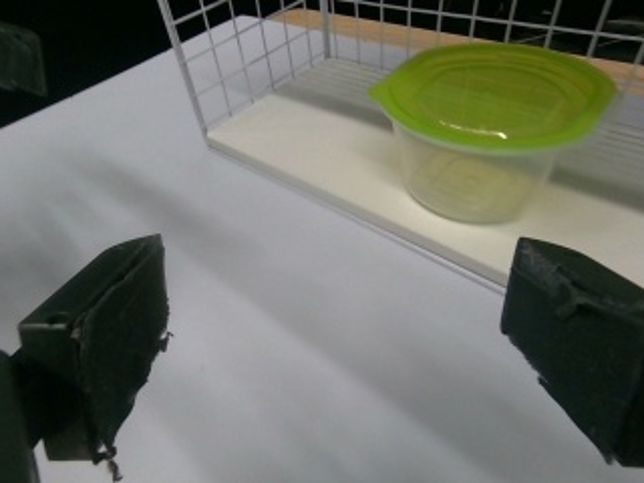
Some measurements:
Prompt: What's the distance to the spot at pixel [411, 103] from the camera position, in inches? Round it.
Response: 9

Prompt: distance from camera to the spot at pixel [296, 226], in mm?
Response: 277

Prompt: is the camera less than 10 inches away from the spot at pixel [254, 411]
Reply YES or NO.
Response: YES.

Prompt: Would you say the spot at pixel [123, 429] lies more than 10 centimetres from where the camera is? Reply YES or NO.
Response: YES.

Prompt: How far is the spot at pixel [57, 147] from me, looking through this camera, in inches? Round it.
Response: 15

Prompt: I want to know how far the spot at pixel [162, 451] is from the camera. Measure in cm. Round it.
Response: 18

